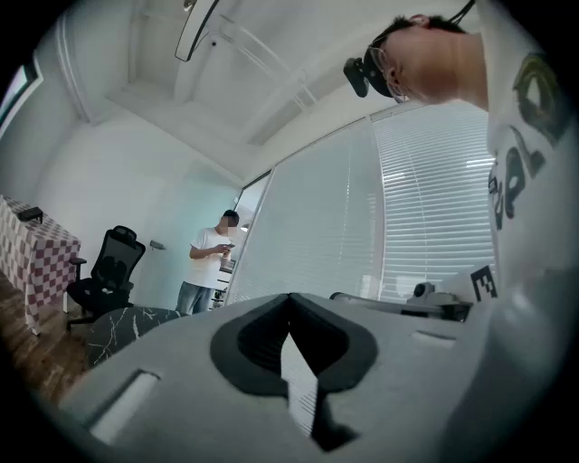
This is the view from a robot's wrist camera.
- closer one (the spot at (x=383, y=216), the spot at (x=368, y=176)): The spot at (x=383, y=216)
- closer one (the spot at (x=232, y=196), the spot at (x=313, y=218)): The spot at (x=313, y=218)
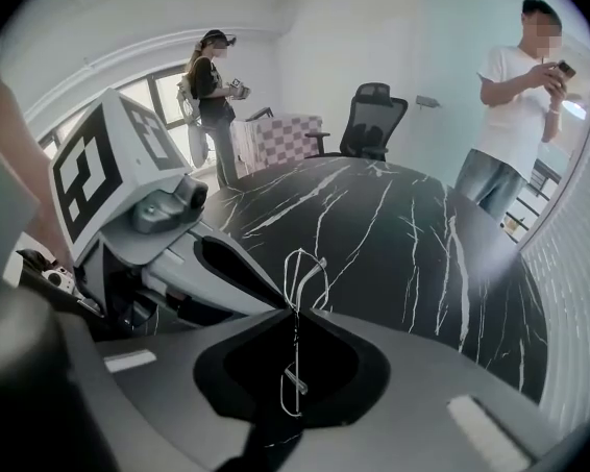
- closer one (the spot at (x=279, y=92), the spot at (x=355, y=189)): The spot at (x=355, y=189)
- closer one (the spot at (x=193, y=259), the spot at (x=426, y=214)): The spot at (x=193, y=259)
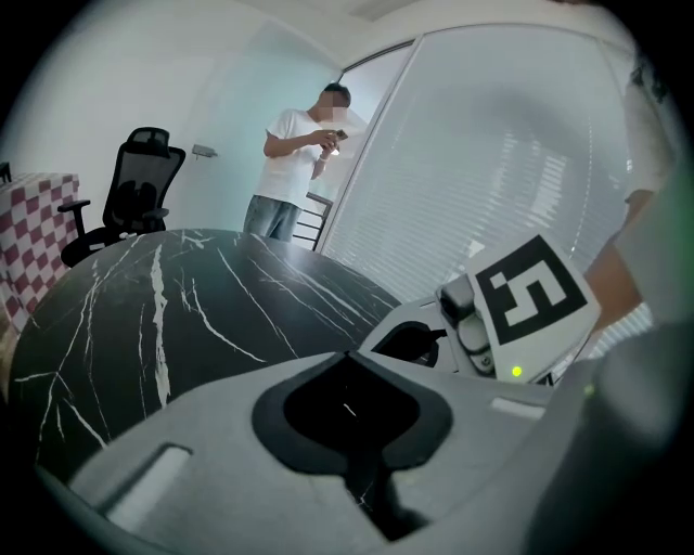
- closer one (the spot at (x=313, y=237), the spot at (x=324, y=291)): The spot at (x=324, y=291)
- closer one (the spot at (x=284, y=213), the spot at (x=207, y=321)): The spot at (x=207, y=321)
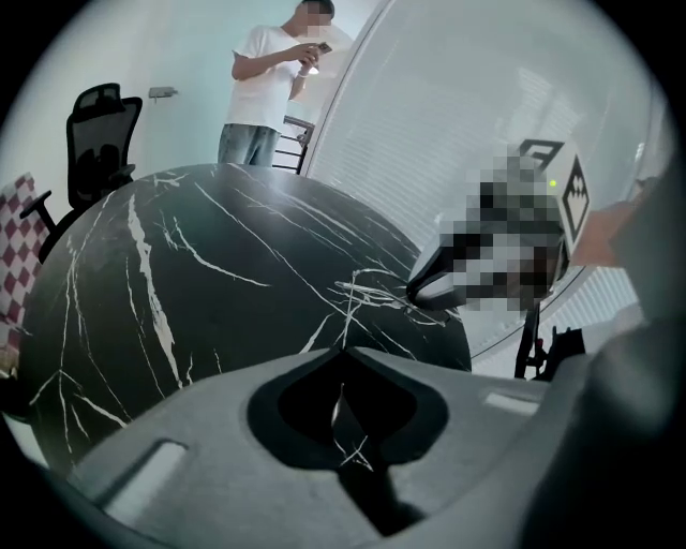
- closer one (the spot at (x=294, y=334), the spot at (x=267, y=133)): The spot at (x=294, y=334)
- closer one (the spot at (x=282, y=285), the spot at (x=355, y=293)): The spot at (x=282, y=285)
